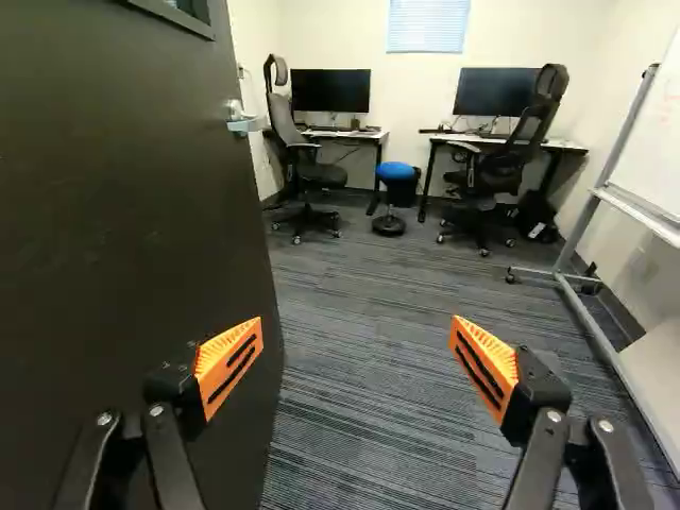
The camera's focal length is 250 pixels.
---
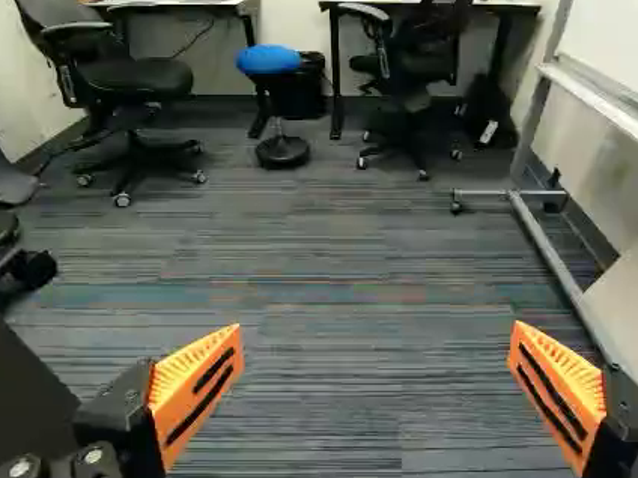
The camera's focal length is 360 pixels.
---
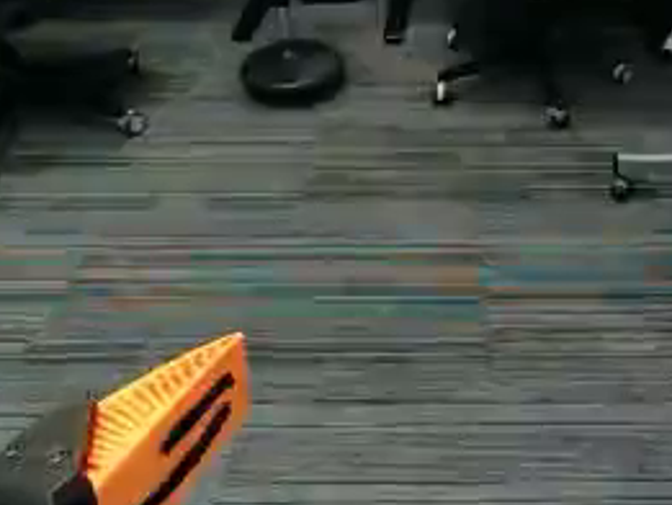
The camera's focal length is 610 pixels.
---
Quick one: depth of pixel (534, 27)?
Roughly 1.9 m from the viewpoint.
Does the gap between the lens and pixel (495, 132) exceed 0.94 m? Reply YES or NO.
YES
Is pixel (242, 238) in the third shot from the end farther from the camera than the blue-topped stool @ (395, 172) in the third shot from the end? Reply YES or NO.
NO
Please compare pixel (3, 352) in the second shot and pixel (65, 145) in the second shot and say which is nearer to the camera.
Closer: pixel (3, 352) in the second shot
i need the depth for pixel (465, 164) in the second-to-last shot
Somewhere near 2.1 m.
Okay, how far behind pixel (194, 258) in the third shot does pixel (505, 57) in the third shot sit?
0.5 m, approximately.
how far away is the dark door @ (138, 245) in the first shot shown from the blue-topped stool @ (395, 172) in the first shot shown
My estimate is 1.9 m.
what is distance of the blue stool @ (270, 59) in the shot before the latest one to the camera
Maybe 1.8 m.
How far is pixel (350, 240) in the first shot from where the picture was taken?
Somewhere near 2.2 m.
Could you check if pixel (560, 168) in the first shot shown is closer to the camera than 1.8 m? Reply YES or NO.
NO
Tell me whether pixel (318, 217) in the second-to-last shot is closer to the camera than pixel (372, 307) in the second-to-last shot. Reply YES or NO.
NO
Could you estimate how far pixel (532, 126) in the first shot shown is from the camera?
I'd estimate 1.7 m.
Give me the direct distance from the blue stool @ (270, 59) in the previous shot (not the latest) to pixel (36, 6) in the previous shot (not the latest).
0.9 m or so.
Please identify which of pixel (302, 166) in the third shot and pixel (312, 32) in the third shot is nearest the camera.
Pixel (302, 166) in the third shot is nearer the lens.
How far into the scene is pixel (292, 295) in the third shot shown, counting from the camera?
About 1.4 m.
